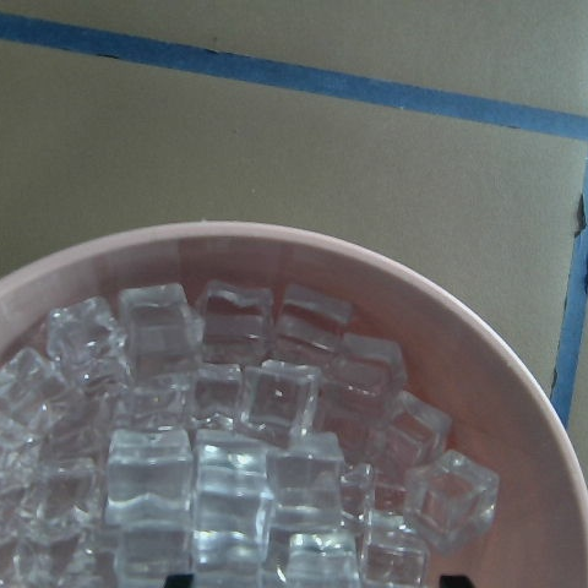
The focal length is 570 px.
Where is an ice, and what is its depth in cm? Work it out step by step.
Position in the image: (452, 493)
Endpoints: (408, 523), (495, 474)
Span in the image = √((495 − 408)² + (523 − 474)²) = 100 px
Real span ≈ 3.4 cm
Distance from the camera = focal length × real span / span in the image = 570 × 3.4 / 100 = 19.4 cm
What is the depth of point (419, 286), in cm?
14.1
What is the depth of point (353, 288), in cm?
16.5
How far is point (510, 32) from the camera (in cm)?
24.3
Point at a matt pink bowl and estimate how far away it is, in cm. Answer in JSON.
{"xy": [539, 544], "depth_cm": 16.7}
